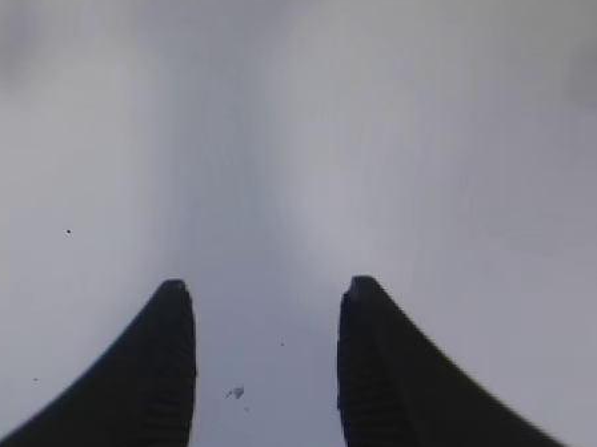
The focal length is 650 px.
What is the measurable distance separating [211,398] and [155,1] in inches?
7.13

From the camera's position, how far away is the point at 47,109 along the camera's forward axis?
0.27 meters

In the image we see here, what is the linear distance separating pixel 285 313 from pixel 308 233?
0.04 m

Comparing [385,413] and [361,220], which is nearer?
[385,413]

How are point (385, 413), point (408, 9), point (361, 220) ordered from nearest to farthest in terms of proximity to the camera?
point (385, 413)
point (408, 9)
point (361, 220)

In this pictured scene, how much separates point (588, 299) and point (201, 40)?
0.666 feet

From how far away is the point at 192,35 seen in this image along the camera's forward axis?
0.869 ft

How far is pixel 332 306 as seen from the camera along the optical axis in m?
0.30

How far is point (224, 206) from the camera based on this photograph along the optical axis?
0.940ft

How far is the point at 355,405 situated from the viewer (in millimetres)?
107

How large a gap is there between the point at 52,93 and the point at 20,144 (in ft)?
0.09

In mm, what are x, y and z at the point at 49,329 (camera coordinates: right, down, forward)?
(-114, 48, 302)

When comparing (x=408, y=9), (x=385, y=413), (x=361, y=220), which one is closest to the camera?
(x=385, y=413)

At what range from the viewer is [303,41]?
0.27m

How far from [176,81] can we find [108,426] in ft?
0.70

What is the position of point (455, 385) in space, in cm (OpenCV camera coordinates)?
(1.9, 2.0, 8.6)

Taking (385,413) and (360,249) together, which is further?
(360,249)

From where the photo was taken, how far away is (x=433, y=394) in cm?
8.3

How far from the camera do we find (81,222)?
0.29 meters

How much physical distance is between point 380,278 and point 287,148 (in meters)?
0.07

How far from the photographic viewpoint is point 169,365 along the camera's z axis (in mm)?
95

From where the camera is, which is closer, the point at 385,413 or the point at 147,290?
the point at 385,413

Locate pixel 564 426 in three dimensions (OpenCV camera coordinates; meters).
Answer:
(0.121, 0.092, 0.319)
